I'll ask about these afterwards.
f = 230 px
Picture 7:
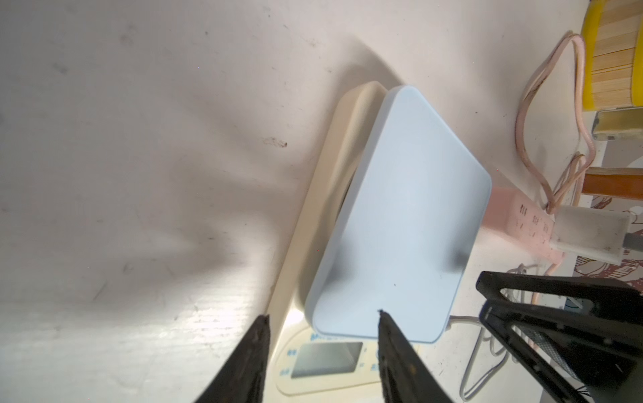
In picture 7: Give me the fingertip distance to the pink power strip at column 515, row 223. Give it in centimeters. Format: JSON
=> {"estimate_cm": 23.9}
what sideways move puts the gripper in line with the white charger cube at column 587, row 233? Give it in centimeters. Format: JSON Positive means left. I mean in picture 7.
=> {"left_cm": -31.6}
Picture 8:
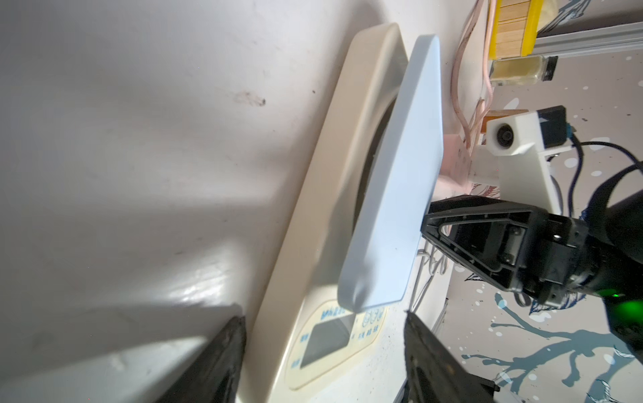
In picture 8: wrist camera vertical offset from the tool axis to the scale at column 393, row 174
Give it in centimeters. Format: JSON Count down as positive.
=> {"down_cm": -5.3}
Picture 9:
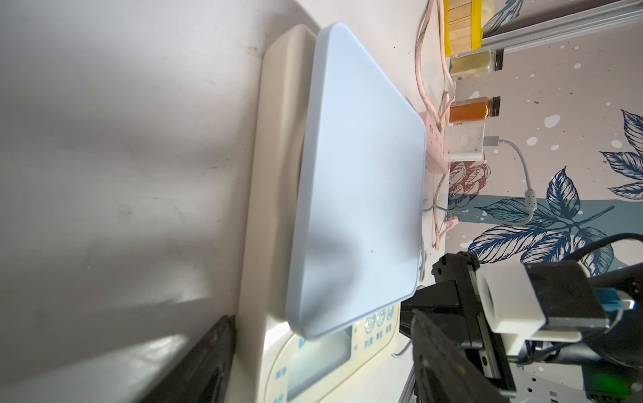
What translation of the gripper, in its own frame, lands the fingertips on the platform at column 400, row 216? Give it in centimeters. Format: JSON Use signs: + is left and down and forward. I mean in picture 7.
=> {"left_cm": -4.4, "down_cm": -2.4, "forward_cm": 4.3}
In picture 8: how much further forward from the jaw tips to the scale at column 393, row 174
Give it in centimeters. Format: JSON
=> {"estimate_cm": 2.5}
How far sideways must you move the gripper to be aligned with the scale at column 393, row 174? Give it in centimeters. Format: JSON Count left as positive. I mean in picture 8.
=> {"left_cm": -3.0}
